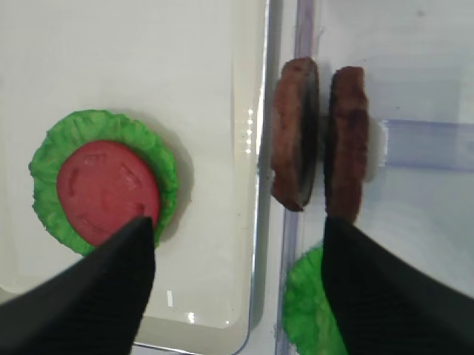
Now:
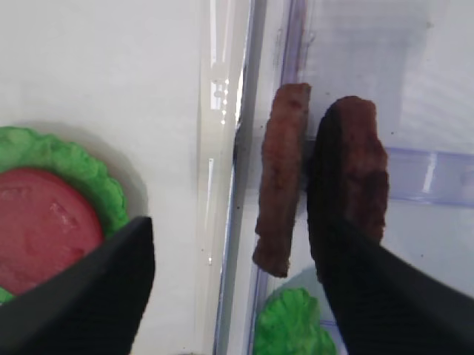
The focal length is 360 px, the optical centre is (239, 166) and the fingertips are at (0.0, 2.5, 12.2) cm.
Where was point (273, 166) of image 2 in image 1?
[280, 111]
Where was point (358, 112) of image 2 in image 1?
[348, 74]
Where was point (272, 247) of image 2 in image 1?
[283, 178]
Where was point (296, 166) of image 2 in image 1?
[297, 111]
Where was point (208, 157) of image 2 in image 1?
[241, 133]
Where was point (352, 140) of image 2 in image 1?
[340, 91]
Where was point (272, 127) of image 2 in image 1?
[279, 84]
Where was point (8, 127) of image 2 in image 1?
[90, 110]
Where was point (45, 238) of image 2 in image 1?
[116, 196]
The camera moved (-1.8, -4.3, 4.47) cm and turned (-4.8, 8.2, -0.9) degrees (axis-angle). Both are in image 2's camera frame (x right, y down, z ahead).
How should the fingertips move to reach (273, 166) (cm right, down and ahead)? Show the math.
Same point in image 1: (280, 111)
Lens distortion: small
With the camera's turn undone = (280, 111) rotated by (4.8, -8.2, 0.9) degrees = (230, 80)
Parallax in y = 80 - 166 = -86 px
Pixels from centre = 80 - 166 = -86 px
Depth = (focal length * move down - pixels from centre * move ahead) / parallax = (360 * (-4.3) - (-86) * 4.47) / (-86) = (-1548 - (-384.42)) / (-86) = -1163.58 / (-86) = 13.5 cm
Right of the camera = (x - centre x) * depth / focal length = (273 - 239) * 13.5 / 360 = 1.3 cm
Down from the camera = (y - centre y) * depth / focal length = (166 - 166) * 13.5 / 360 = 0.0 cm
From the fingertips = (right, down, depth) - fingertips = (1.3, 0.0, 13.5) - (0.0, 2.5, 12.2) = (1.3, -2.5, 1.3) cm
Would the fingertips close on that exact spot? no
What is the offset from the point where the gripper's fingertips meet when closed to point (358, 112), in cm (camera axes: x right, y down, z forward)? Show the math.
Same point in image 1: (348, 74)
Lens distortion: small
With the camera's turn undone = (348, 74) rotated by (4.8, -8.2, 0.9) degrees = (297, 46)
Parallax in y = 46 - 112 = -66 px
Pixels from centre = 46 - 166 = -120 px
Depth = (focal length * move down - pixels from centre * move ahead) / parallax = (360 * (-4.3) - (-120) * 4.47) / (-66) = (-1548 - (-536.4)) / (-66) = -1011.6 / (-66) = 15.3 cm
Right of the camera = (x - centre x) * depth / focal length = (358 - 239) * 15.3 / 360 = 5.1 cm
Down from the camera = (y - centre y) * depth / focal length = (112 - 166) * 15.3 / 360 = -2.3 cm
From the fingertips = (right, down, depth) - fingertips = (5.1, -2.3, 15.3) - (0.0, 2.5, 12.2) = (5.1, -4.8, 3.1) cm
Would the fingertips close on that exact spot? no
